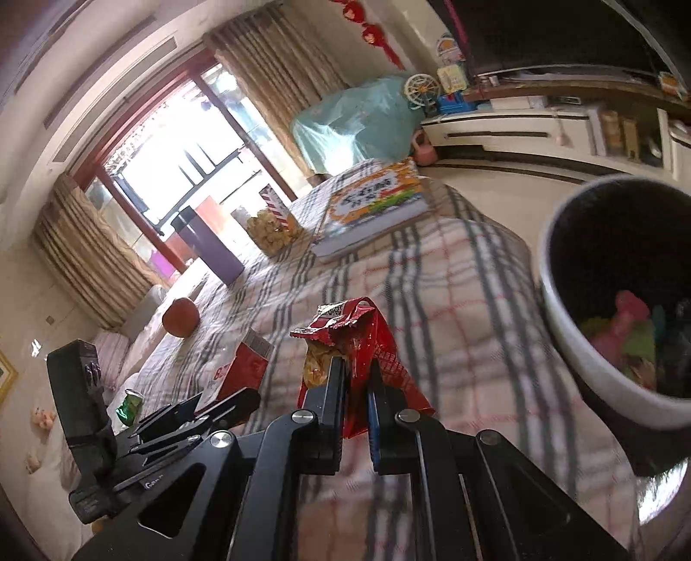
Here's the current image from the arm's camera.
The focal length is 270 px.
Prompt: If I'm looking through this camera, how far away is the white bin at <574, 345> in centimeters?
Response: 9.7 centimeters.

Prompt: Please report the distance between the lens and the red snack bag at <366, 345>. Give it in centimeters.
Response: 11.8 centimeters.

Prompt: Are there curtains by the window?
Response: Yes, there are curtains by the window.

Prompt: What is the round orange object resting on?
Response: the checked tablecloth

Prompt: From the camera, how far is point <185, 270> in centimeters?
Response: 230.6 centimeters.

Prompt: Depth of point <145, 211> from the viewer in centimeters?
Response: 274.5 centimeters.

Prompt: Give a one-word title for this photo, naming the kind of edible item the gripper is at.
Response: Snack

